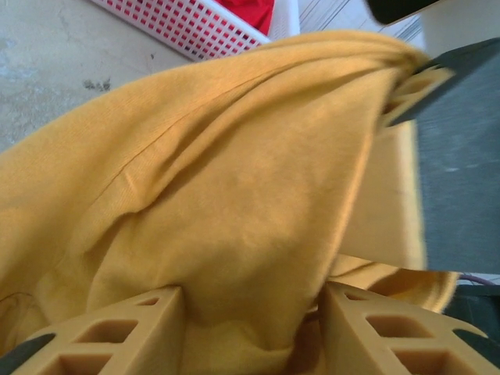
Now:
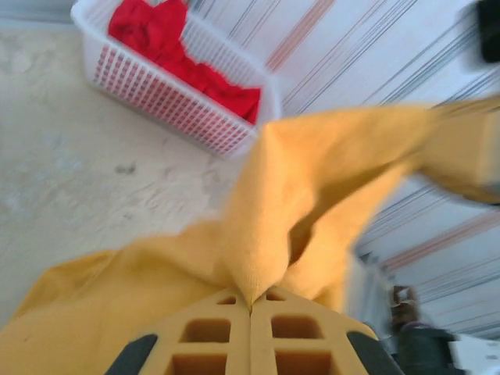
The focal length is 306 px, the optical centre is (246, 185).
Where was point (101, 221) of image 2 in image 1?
hidden
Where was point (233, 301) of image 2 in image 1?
on the gripper
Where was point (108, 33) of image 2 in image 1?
out of view
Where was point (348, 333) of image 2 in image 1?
on the gripper
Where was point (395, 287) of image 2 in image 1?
hidden
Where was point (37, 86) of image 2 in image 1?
out of view
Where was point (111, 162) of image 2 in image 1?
[79, 74]
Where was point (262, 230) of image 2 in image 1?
moved
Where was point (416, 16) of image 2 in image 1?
out of view
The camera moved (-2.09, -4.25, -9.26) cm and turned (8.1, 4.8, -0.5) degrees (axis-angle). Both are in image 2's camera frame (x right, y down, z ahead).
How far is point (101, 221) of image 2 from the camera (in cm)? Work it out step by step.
In image 1: hidden, so can't triangulate
Estimated depth ≈ 35.8 cm
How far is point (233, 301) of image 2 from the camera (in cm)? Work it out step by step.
In image 1: it moves with the camera, so can't triangulate
Estimated depth ≈ 8.1 cm
